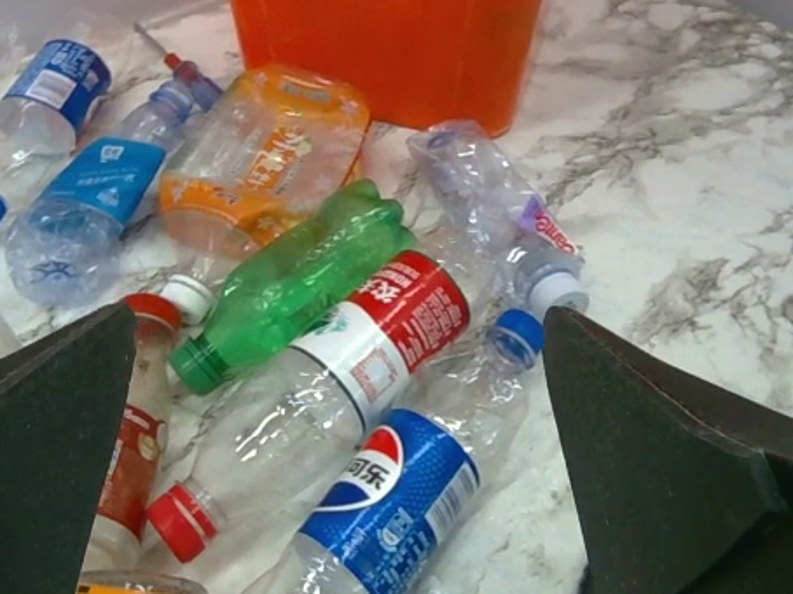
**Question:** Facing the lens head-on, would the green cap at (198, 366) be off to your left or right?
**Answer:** right

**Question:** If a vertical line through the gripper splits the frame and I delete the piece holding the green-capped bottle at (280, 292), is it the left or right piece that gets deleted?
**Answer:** left

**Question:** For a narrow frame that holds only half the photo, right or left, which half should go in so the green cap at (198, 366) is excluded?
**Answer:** right

